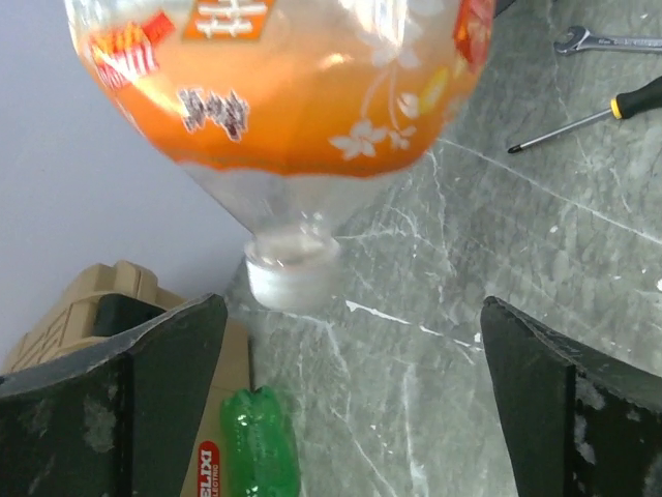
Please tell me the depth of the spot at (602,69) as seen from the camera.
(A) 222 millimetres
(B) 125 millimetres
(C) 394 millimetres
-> (C)
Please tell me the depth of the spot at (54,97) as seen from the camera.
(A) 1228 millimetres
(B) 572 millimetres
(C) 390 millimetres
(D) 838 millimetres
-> (B)
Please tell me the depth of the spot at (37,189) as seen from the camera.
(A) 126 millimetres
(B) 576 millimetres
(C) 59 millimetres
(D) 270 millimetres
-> (B)
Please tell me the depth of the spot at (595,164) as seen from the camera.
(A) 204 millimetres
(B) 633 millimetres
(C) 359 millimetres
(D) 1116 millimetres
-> (C)
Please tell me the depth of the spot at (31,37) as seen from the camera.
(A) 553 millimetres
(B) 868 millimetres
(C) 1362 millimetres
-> (A)
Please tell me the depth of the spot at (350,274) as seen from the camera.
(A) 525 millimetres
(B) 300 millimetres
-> (A)
